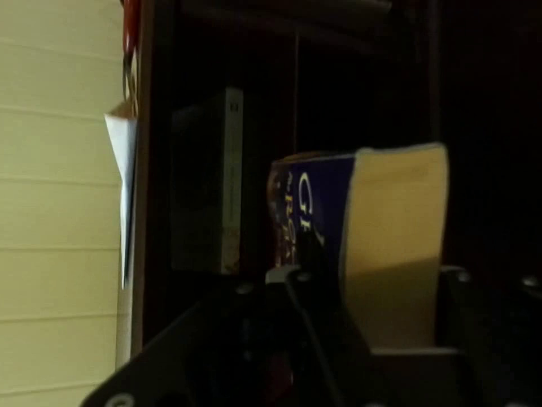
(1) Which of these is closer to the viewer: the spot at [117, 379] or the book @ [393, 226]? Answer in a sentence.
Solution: Of the spot at [117, 379] and the book @ [393, 226], the one in front from the camera's view is the spot at [117, 379].
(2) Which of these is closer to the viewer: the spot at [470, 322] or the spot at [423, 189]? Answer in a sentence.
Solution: Weighing the spot at [470, 322] against the spot at [423, 189] for camera distance, the nearer is the spot at [470, 322].
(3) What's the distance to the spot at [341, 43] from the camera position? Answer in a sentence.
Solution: From the viewpoint of this photo, the spot at [341, 43] is 0.38 m away.
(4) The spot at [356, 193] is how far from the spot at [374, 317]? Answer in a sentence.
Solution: The segment joining the spot at [374, 317] and the spot at [356, 193] has a length of 0.04 m.
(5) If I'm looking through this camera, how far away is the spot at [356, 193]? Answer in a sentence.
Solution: The distance between the lens and the spot at [356, 193] is 0.12 m.
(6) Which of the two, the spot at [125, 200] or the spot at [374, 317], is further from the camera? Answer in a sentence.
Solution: As for the spot at [125, 200] and the spot at [374, 317], the farther away is the spot at [125, 200].
